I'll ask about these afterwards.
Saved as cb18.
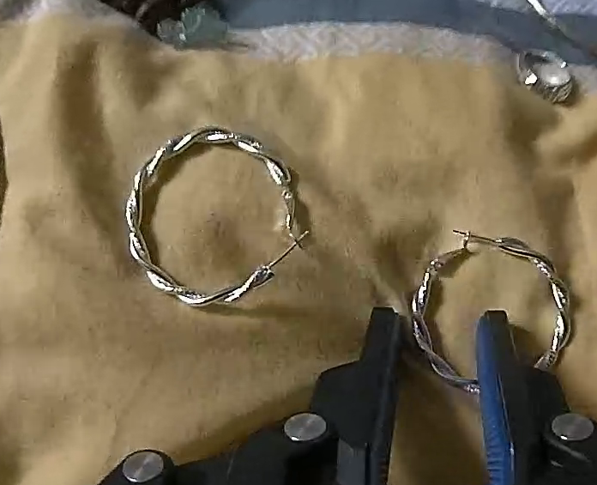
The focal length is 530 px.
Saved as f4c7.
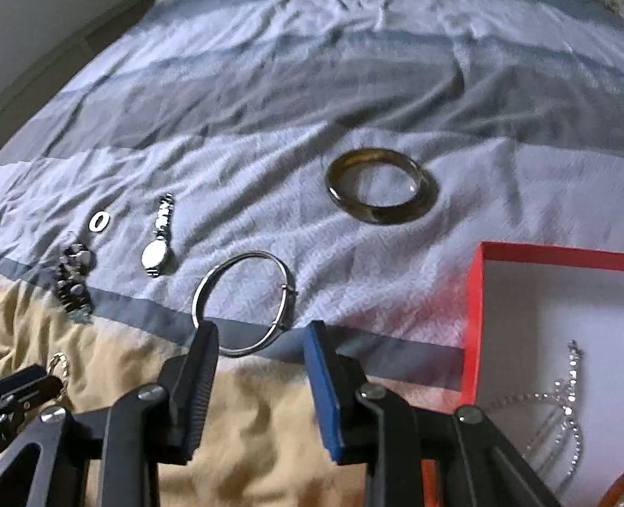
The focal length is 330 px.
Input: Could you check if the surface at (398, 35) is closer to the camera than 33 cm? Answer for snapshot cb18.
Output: Yep.
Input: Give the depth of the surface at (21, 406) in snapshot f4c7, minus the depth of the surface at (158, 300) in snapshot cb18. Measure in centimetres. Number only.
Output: 2.6
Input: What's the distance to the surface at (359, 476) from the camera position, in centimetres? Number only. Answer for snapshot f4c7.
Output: 13.2
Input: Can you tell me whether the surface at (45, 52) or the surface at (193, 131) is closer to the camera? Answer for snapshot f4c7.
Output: surface at (193, 131)
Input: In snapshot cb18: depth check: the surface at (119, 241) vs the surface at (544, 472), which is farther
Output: surface at (119, 241)
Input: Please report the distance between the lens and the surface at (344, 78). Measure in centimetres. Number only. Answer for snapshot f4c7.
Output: 33.0
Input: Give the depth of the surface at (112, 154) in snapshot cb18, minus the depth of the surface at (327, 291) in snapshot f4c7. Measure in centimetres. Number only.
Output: -7.4
